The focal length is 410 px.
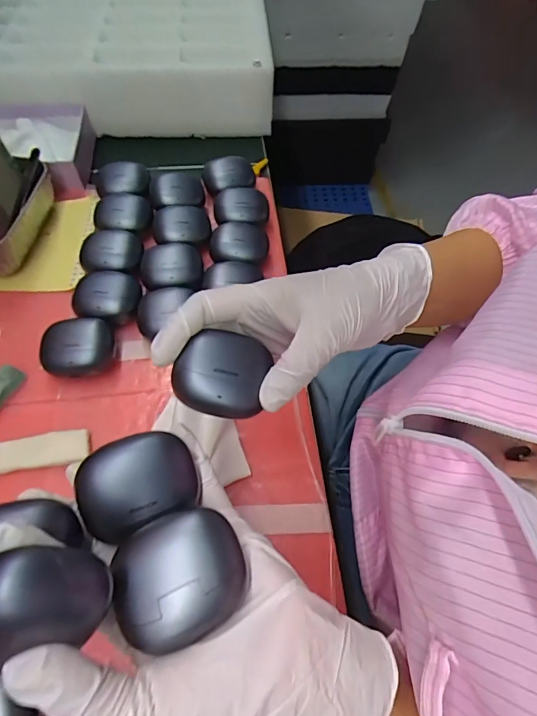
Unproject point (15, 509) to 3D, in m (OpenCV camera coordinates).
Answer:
(-0.115, 0.069, 0.186)

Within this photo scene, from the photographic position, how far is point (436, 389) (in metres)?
0.21

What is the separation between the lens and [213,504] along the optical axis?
216 mm

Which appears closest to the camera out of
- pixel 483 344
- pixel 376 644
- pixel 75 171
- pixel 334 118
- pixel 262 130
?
pixel 376 644

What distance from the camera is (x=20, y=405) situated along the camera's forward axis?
1.079ft

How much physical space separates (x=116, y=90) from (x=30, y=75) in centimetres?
8.9

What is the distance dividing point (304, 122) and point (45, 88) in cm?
106.4

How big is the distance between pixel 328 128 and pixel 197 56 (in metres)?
1.04

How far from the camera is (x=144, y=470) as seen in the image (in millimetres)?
199

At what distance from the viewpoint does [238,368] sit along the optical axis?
0.23 m

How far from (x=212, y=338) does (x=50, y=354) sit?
6.64 inches

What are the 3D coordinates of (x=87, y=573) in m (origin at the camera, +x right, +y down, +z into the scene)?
(-0.068, 0.080, 0.153)

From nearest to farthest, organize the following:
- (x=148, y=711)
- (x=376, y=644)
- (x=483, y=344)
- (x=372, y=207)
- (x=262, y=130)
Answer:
1. (x=148, y=711)
2. (x=376, y=644)
3. (x=483, y=344)
4. (x=262, y=130)
5. (x=372, y=207)

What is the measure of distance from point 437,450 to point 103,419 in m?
0.25

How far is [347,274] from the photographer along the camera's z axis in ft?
0.81

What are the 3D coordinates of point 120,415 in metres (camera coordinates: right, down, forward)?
(-0.118, 0.046, 0.327)

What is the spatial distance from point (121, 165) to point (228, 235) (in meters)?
0.15

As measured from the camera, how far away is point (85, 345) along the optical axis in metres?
0.33

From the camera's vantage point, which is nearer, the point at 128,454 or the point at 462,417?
the point at 462,417

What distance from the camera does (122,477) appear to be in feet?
0.64

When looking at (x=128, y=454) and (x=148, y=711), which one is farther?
(x=128, y=454)

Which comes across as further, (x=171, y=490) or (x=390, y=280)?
(x=390, y=280)

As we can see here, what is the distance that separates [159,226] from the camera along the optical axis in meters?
0.40
